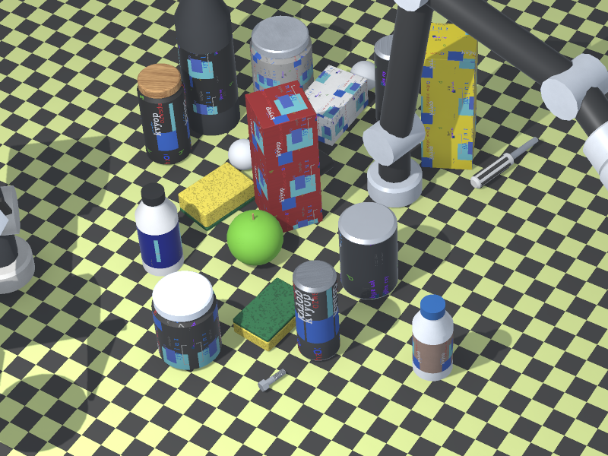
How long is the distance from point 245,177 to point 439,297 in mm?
396

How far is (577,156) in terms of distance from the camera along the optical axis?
2481mm

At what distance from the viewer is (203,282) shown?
7.248 ft

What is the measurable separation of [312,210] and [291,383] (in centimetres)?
27.4

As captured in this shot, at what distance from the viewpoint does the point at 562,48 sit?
8.660 ft

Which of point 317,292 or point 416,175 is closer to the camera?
point 317,292

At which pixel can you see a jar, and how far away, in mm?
[186, 320], 2182 mm

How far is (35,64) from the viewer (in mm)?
2670

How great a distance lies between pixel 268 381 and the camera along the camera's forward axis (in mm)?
2220

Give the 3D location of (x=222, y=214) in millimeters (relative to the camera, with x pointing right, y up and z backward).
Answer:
(-109, 18, -2418)

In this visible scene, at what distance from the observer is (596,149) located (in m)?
2.080

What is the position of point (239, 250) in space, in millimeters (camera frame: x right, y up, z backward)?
(-84, -29, -2331)

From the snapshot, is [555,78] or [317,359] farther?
[317,359]

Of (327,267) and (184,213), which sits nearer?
(327,267)

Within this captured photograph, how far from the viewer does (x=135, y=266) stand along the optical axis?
2.378 meters

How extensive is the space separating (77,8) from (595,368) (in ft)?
3.331

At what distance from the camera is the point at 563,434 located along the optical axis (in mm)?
2155

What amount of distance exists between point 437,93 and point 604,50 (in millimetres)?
371
